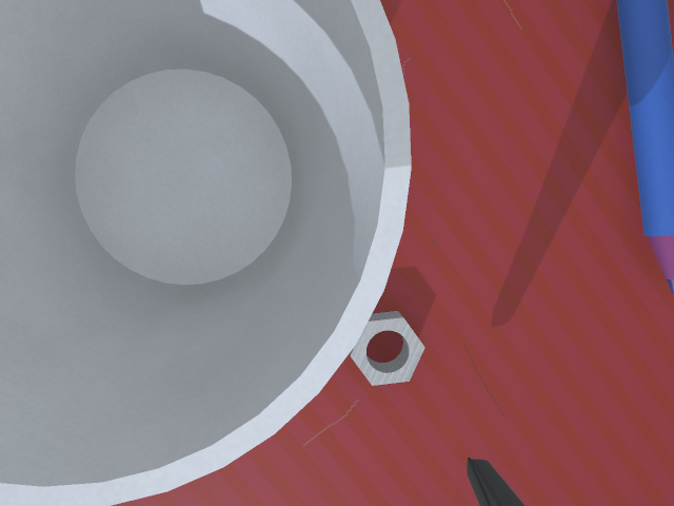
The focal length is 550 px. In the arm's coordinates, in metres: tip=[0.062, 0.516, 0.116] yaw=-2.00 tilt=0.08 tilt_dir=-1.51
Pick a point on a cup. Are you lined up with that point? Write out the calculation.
Cup: pixel (184, 229)
Where the gripper would land: (288, 429)
Gap right in the image: about -0.025 m
Gap up in the image: about 0.052 m
Image right, in the arm's axes = (cos(yaw), sin(yaw)) = (cos(-2.00), sin(-2.00)) = (-0.416, -0.909)
Image up, in the arm's axes = (-sin(yaw), cos(yaw)) = (0.909, -0.416)
Move = gap right * image right + gap up * image up = -0.025 * (-0.416, -0.909) + 0.052 * (0.909, -0.416) = (0.058, 0.001) m
Target = tip + move = (0.062, 0.516) + (0.058, 0.001) = (0.120, 0.517) m
Length of the move = sqrt(0.058^2 + 0.001^2) = 0.058 m
Lined up (within 0.02 m)? 0.058 >= 0.02, so no
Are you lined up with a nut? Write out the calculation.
Nut: pixel (393, 367)
Where the gripper would land: (288, 429)
Gap right in the image: about 0.026 m
Gap up in the image: about 0.018 m
Image right, in the arm's axes = (cos(yaw), sin(yaw)) = (cos(-2.00), sin(-2.00)) = (-0.416, -0.909)
Image up, in the arm's axes = (-sin(yaw), cos(yaw)) = (0.909, -0.416)
Move = gap right * image right + gap up * image up = 0.026 * (-0.416, -0.909) + 0.018 * (0.909, -0.416) = (0.006, -0.031) m
Target = tip + move = (0.062, 0.516) + (0.006, -0.031) = (0.068, 0.485) m
Length of the move = sqrt(0.006^2 + (-0.031)^2) = 0.032 m
Lined up (within 0.02 m)? 0.032 >= 0.02, so no
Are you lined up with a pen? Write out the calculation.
Pen: pixel (652, 118)
Where the gripper would land: (288, 429)
Gap right in the image: about 0.087 m
Gap up in the image: about 0.079 m
Image right, in the arm's axes = (cos(yaw), sin(yaw)) = (cos(-2.00), sin(-2.00)) = (-0.416, -0.909)
Image up, in the arm's axes = (-sin(yaw), cos(yaw)) = (0.909, -0.416)
Move = gap right * image right + gap up * image up = 0.087 * (-0.416, -0.909) + 0.079 * (0.909, -0.416) = (0.036, -0.112) m
Target = tip + move = (0.062, 0.516) + (0.036, -0.112) = (0.098, 0.404) m
Length of the move = sqrt(0.036^2 + (-0.112)^2) = 0.118 m
Lined up (within 0.02 m)? 0.118 >= 0.02, so no
